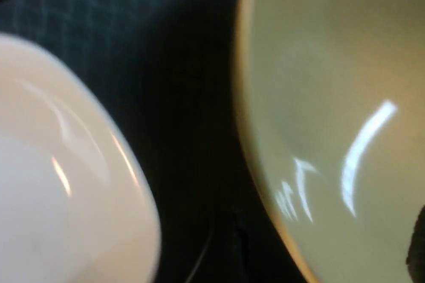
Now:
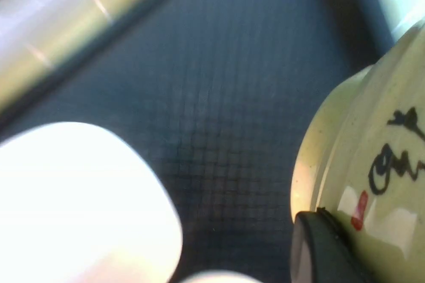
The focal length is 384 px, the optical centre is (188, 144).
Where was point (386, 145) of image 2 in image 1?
moved
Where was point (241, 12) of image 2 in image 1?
out of view
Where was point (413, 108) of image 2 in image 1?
moved
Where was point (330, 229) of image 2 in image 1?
on the gripper
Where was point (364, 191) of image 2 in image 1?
moved
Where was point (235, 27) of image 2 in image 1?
out of view
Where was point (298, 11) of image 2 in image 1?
out of view
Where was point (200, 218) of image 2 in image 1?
[181, 210]
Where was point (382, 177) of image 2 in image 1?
moved
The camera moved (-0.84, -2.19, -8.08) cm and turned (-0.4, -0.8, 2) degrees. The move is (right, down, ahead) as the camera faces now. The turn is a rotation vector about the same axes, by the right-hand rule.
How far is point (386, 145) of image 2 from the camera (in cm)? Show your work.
Match in image 1: it moved, so can't triangulate
Depth by eye ≈ 8.9 cm
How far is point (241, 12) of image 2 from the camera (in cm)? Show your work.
Match in image 1: out of view, so can't triangulate
Depth by eye ≈ 29.8 cm
